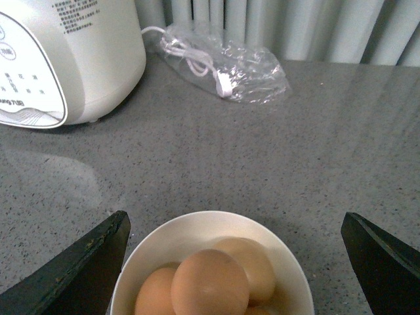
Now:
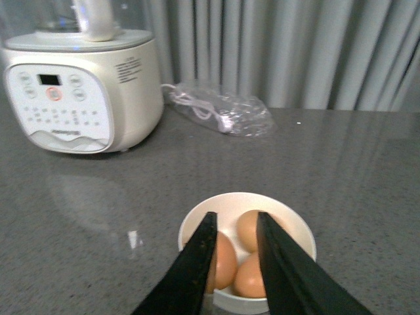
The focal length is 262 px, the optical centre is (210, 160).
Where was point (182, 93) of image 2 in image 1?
[174, 40]
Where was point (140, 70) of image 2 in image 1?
[96, 12]
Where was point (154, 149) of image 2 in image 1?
[131, 120]
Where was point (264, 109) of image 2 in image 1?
[277, 66]
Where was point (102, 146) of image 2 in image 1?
[56, 120]
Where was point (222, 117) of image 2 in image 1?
[221, 77]
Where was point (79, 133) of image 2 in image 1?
[22, 103]
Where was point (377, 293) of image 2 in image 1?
out of view
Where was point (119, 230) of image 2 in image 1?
[66, 245]
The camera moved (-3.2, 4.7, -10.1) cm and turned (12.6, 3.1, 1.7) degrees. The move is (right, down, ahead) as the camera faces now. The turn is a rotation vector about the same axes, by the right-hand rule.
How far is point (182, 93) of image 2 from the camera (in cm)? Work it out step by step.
In image 1: (174, 40)
Lens distortion: small
Corrected for the turn = (174, 40) rotated by (-12.6, -3.1, -1.7) degrees = (160, 105)
Parallax in x = 160 − 182 = -22 px
Pixels from centre = 160 − 210 = -50 px
Depth = (focal length × move right − pixels from centre × move ahead) ÷ parallax = (262 × (-3.2) − (-50) × (-10.1)) ÷ (-22) = (-838.4 − 505) ÷ (-22) = -1343.4 ÷ (-22) = 61.1 cm
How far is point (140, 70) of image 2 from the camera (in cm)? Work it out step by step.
In image 1: (96, 12)
Lens distortion: small
Corrected for the turn = (96, 12) rotated by (-12.6, -3.1, -1.7) degrees = (87, 81)
Parallax in x = 87 − 140 = -53 px
Pixels from centre = 87 − 210 = -123 px
Depth = (focal length × move right − pixels from centre × move ahead) ÷ parallax = (262 × (-3.2) − (-123) × (-10.1)) ÷ (-53) = (-838.4 − 1242.3) ÷ (-53) = -2080.7 ÷ (-53) = 39.3 cm
